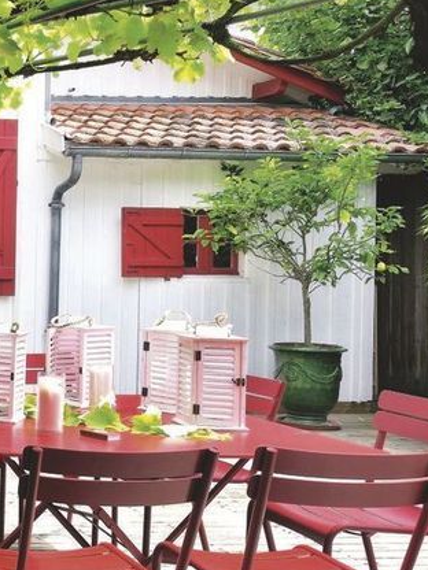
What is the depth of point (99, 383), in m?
4.168
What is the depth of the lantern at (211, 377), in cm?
404.7
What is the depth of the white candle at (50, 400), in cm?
392.4
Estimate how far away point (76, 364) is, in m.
4.301
